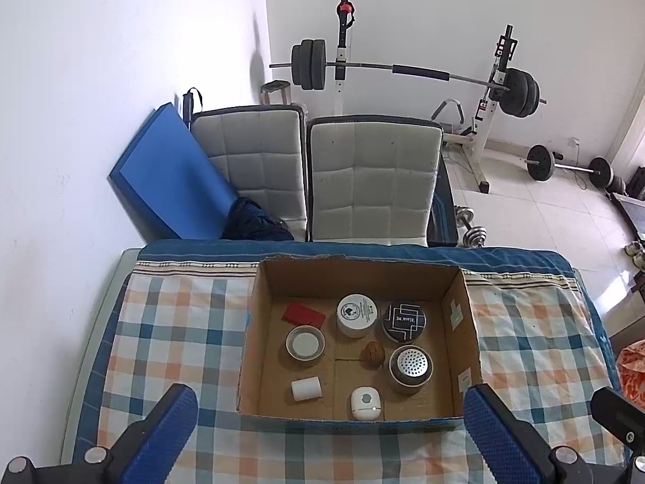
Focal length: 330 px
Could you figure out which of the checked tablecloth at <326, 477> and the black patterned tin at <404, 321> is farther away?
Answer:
The black patterned tin.
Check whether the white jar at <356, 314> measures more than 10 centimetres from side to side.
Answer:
No.
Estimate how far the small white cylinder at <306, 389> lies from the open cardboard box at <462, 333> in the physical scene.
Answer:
Roughly 26.3 centimetres.
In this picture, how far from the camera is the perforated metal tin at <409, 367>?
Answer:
Roughly 46.7 centimetres.
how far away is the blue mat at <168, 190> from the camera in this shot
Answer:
Roughly 77.3 centimetres.
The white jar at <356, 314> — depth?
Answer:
Roughly 54.1 centimetres.
